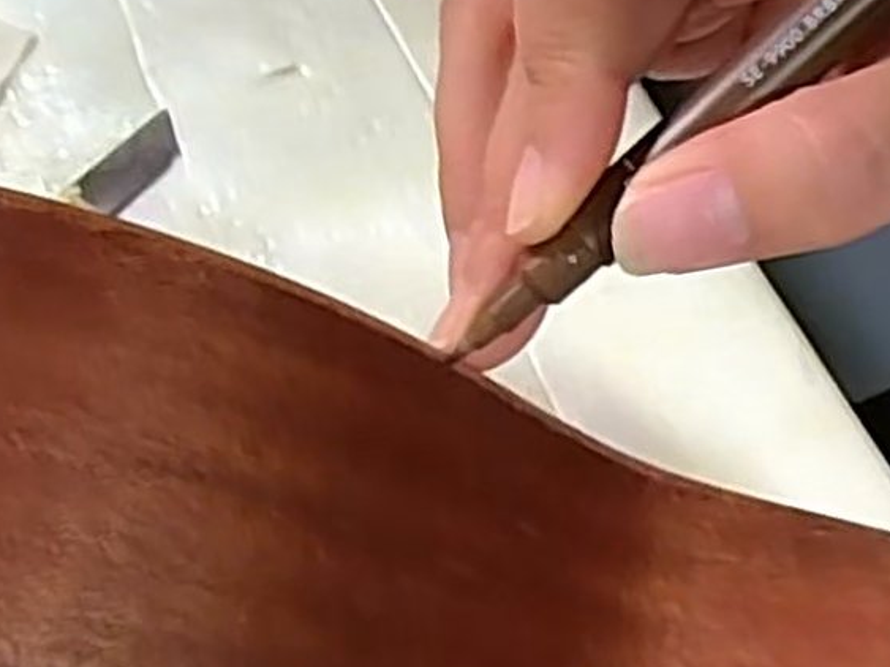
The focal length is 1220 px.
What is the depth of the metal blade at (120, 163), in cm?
39.2
